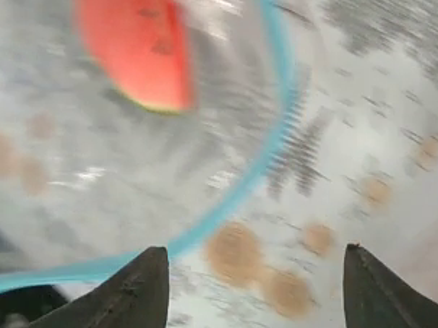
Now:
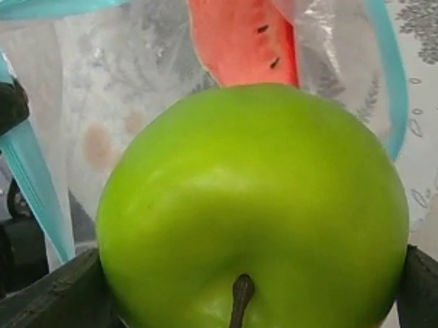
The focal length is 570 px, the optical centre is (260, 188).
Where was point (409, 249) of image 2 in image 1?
on the gripper
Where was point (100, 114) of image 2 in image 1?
out of view
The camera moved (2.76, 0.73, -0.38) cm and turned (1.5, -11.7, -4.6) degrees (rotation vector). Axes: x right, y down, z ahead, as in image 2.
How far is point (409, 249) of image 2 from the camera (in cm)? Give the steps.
In image 1: it moves with the camera, so can't triangulate
Depth ≈ 14.1 cm
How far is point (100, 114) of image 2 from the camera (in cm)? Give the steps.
In image 1: out of view, so can't triangulate
Depth ≈ 46.0 cm
